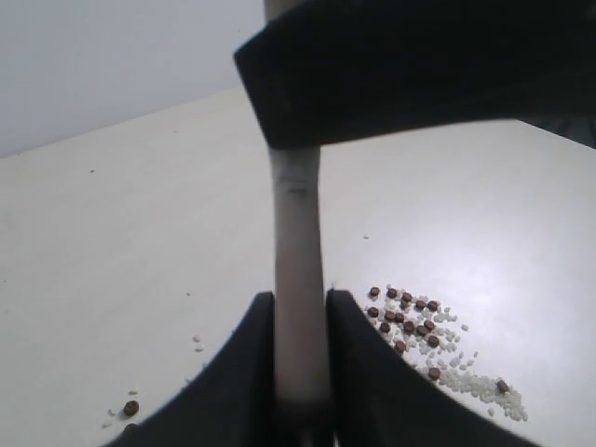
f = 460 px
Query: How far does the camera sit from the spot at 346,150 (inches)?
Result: 21.8
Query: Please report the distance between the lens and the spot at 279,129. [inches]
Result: 3.5
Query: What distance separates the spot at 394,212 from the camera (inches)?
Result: 18.0
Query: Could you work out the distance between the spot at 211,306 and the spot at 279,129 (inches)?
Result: 9.6
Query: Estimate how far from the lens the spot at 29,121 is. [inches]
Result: 15.7
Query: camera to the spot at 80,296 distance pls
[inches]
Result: 11.7
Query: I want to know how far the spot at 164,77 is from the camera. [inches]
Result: 20.4
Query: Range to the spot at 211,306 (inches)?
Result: 12.3
